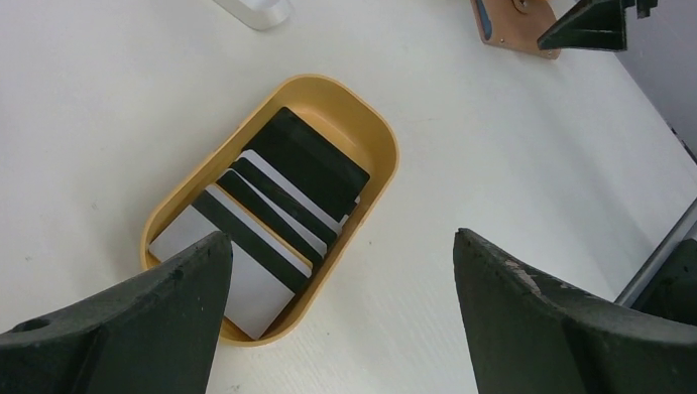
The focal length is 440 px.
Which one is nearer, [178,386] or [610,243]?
[178,386]

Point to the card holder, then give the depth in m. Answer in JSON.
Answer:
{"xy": [515, 25], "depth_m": 0.475}

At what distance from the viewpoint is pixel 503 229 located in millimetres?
388

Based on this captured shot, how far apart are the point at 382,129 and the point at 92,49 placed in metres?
0.21

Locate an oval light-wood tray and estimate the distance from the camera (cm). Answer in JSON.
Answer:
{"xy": [379, 139], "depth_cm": 32.9}

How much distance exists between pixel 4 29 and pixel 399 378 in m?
0.35

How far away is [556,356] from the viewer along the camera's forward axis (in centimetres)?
7.7

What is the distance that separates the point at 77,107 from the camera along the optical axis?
0.913ft

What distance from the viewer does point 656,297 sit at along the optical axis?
0.42 m

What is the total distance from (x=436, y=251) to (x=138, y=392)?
29.1 cm

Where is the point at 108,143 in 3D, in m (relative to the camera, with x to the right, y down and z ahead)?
(-0.155, -0.035, 0.279)

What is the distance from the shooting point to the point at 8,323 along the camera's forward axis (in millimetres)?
228

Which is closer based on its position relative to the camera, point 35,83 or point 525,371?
point 525,371

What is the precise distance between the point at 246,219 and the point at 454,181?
0.635 feet

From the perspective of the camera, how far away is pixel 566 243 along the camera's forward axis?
0.41 m

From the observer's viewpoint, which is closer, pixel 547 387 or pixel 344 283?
pixel 547 387

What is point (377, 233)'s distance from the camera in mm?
335

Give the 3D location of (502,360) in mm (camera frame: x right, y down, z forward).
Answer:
(36, 38, 102)

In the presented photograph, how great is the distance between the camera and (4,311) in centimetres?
22.9

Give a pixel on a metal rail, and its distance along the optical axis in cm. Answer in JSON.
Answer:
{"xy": [690, 222], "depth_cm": 50.7}
